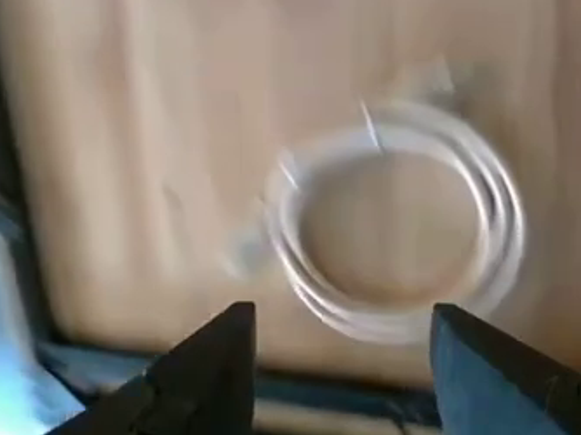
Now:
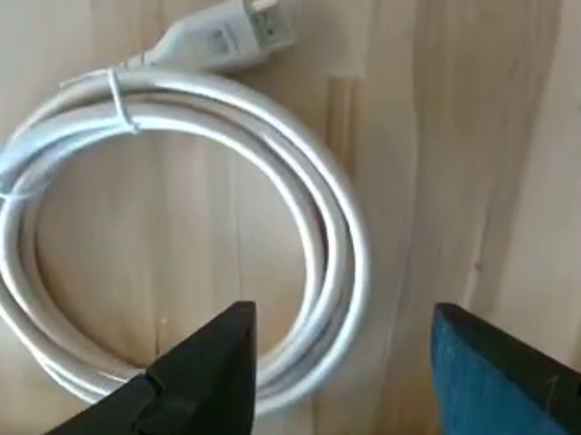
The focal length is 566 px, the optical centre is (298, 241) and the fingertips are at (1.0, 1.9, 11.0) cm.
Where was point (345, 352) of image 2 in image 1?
[510, 289]
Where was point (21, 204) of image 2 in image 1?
[304, 199]
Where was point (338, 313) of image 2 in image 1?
[505, 262]
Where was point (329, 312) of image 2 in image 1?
[500, 261]
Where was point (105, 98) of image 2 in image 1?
[363, 130]
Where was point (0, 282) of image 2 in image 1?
[287, 247]
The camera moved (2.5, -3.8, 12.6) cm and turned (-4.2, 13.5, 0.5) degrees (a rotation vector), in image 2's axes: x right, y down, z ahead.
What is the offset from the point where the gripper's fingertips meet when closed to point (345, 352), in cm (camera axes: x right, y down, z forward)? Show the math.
Same point in image 1: (510, 289)
Lens distortion: small
With the camera's turn undone = (510, 289) rotated by (4.2, -13.5, -0.5) degrees = (368, 245)
Shift in y = 245 - 352 = -107 px
Pixels from centre = 245 - 241 = 4 px
Depth = (focal length × move down - pixels from centre × move ahead) / shift = (566 × (-3.8) - 4 × 12.6) / (-107) = (-2150.8 - 50.4) / (-107) = -2201.2 / (-107) = 20.6 cm
Right of the camera = (x - centre x) × depth / focal length = (345 - 298) × 20.6 / 566 = 1.7 cm
Down from the camera = (y - centre y) × depth / focal length = (352 - 241) × 20.6 / 566 = 4.0 cm
From the fingertips = (right, down, depth) - fingertips = (1.7, 4.0, 20.6) - (1.0, 1.9, 11.0) = (0.7, 2.1, 9.6) cm
Would the fingertips close on that exact spot? no
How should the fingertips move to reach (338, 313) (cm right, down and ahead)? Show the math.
Same point in image 1: (505, 262)
Lens distortion: small
With the camera's turn undone = (505, 262) rotated by (4.2, -13.5, -0.5) degrees = (363, 219)
Shift in y = 219 - 313 = -94 px
Pixels from centre = 219 - 241 = -22 px
Depth = (focal length × move down - pixels from centre × move ahead) / shift = (566 × (-3.8) - (-22) × 12.6) / (-94) = (-2150.8 - (-277.2)) / (-94) = -1873.6 / (-94) = 19.9 cm
Right of the camera = (x - centre x) × depth / focal length = (338 - 298) × 19.9 / 566 = 1.4 cm
Down from the camera = (y - centre y) × depth / focal length = (313 - 241) × 19.9 / 566 = 2.5 cm
From the fingertips = (right, down, depth) - fingertips = (1.4, 2.5, 19.9) - (1.0, 1.9, 11.0) = (0.4, 0.6, 8.9) cm
Would the fingertips close on that exact spot? no
